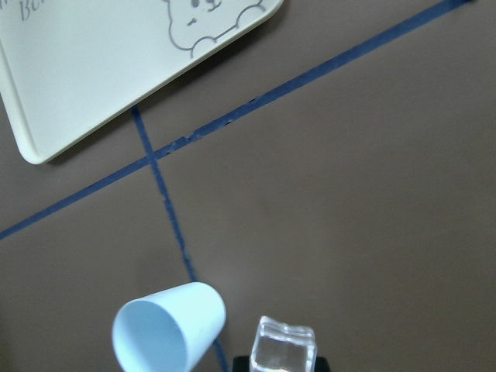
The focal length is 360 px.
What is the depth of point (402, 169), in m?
0.286
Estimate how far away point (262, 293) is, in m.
0.339
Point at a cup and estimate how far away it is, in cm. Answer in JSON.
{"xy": [164, 331], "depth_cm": 34.5}
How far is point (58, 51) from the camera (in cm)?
42.9
